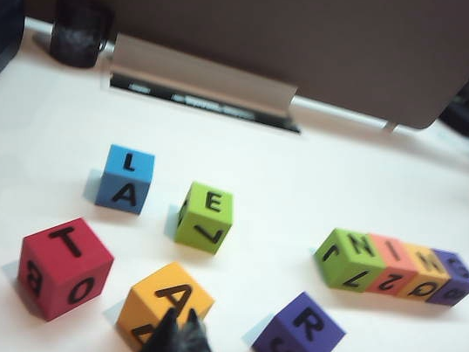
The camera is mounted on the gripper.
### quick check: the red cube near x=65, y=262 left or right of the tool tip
The answer is left.

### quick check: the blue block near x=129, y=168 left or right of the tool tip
The answer is left.

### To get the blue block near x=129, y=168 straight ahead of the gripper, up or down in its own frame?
Go down.

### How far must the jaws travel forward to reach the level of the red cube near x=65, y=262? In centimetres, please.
16.5 centimetres from the fingertips.

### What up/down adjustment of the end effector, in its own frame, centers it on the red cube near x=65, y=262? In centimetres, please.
Move 13.4 centimetres down.

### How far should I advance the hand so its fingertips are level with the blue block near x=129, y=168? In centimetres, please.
Roughly 30.4 centimetres ahead of the tips.

